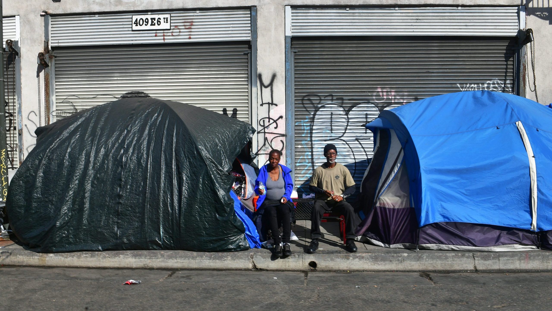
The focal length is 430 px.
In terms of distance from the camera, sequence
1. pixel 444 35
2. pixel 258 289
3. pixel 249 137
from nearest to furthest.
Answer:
pixel 258 289
pixel 249 137
pixel 444 35

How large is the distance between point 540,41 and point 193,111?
674cm

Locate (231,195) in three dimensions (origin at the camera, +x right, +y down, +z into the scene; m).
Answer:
(-0.64, 0.57, 6.16)

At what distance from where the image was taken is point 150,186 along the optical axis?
5.81m

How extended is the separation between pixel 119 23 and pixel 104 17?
36cm

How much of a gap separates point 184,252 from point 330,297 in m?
2.19

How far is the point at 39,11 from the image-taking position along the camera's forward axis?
8781 mm

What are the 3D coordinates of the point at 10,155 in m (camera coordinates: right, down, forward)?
(-5.56, 0.00, 8.98)

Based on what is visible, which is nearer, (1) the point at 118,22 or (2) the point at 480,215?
(2) the point at 480,215

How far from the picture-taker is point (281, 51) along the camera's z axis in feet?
27.4

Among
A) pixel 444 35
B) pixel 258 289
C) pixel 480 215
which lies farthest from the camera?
pixel 444 35

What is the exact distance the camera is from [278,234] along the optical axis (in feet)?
18.5

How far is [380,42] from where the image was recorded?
8.48 meters

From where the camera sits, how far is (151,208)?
5754mm

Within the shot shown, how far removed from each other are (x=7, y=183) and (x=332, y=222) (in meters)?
5.23

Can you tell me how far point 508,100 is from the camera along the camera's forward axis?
20.1 feet

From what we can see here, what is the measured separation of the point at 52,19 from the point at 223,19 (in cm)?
356

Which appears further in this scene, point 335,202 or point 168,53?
point 168,53

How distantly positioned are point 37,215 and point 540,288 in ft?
20.4

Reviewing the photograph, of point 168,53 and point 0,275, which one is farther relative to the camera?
point 168,53

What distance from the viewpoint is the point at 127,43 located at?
8656mm

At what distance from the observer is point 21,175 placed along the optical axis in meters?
6.00

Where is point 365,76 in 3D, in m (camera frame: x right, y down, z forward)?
(1.77, -1.56, 8.52)
